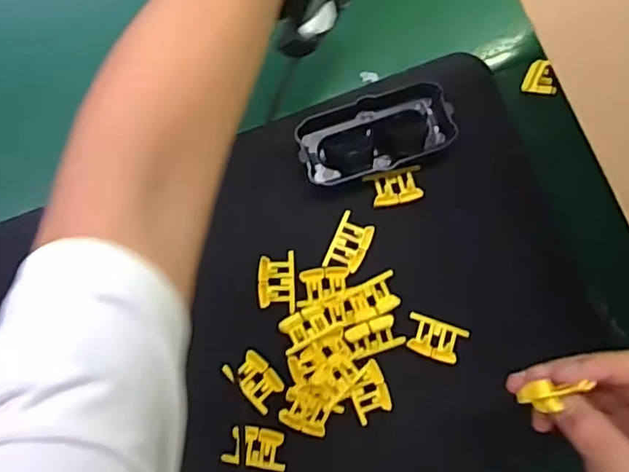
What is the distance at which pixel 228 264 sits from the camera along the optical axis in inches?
16.49

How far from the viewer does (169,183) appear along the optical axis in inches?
10.65

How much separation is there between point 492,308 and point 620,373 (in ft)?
0.561

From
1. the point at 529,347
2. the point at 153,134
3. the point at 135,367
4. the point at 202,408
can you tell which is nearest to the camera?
the point at 135,367

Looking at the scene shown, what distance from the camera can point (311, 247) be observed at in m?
0.426

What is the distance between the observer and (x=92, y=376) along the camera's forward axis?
0.206 meters

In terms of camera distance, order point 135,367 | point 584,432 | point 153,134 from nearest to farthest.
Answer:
point 135,367
point 153,134
point 584,432

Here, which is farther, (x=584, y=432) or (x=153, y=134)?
(x=584, y=432)

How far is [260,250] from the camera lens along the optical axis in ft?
1.385

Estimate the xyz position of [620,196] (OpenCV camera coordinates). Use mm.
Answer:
(166, -22, 319)

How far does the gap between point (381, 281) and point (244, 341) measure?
0.109m

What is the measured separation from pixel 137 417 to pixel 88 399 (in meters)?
0.023

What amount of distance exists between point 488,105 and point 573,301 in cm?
16.2

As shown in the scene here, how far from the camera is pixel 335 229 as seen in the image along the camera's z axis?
0.429 m

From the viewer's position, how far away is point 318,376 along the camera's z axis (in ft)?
1.313

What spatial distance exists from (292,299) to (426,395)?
0.144 metres

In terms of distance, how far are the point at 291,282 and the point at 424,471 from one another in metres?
0.188

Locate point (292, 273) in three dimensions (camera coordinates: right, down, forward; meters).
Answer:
(-0.017, 0.028, 0.424)

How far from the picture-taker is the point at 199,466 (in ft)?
1.335

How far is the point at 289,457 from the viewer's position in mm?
461

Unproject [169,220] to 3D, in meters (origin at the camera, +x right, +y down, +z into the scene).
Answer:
(-0.068, -0.007, 0.270)

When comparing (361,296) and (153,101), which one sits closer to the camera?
(153,101)

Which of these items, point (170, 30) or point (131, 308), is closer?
point (131, 308)
